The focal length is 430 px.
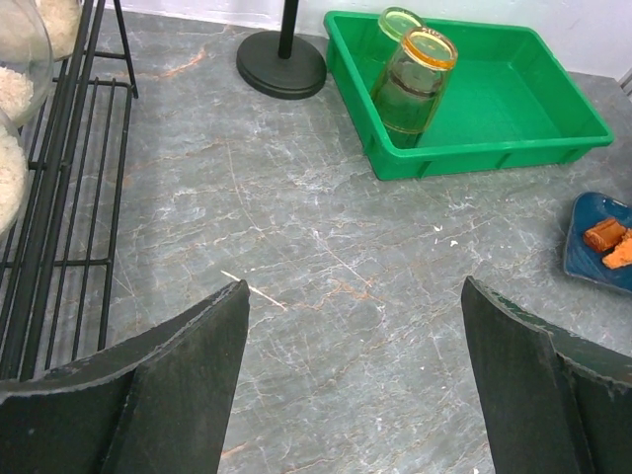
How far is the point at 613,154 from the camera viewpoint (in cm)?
63.8

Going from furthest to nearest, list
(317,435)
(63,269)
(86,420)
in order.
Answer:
(63,269)
(317,435)
(86,420)

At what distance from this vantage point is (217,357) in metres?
0.117

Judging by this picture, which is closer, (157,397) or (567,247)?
(157,397)

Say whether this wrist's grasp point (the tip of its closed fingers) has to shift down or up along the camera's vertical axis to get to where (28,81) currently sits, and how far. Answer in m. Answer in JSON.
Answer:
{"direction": "up", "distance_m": 0.111}

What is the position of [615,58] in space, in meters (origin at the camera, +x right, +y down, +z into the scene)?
(0.562, -0.335, 0.735)

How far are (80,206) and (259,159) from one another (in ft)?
0.577

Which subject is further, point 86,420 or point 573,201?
point 573,201

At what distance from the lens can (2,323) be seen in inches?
13.35

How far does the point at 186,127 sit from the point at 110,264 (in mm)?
178

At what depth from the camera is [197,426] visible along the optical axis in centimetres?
10.3

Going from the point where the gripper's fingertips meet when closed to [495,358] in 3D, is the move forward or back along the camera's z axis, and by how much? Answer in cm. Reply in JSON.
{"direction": "back", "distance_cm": 3.8}

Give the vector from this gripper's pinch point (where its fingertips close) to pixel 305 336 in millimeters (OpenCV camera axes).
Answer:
(-22, 70, 238)

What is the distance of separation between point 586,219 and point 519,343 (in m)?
0.516

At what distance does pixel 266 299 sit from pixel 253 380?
0.073 meters

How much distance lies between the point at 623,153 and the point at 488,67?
0.871ft

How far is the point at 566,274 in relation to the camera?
48.6cm

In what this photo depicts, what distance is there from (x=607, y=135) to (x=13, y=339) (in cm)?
66.9

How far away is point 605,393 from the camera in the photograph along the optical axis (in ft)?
0.199

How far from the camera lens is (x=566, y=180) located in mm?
577

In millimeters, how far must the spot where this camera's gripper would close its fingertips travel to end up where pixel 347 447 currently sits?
248

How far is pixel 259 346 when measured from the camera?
14.70 inches

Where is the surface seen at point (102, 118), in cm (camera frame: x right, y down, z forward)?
(-21.9, -12.2, 46.2)

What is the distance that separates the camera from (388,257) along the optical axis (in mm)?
447

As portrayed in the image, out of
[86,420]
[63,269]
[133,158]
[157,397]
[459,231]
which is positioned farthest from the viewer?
[459,231]

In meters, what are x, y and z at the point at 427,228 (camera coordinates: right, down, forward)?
(0.128, -0.010, 0.478)

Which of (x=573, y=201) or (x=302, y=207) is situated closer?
(x=302, y=207)
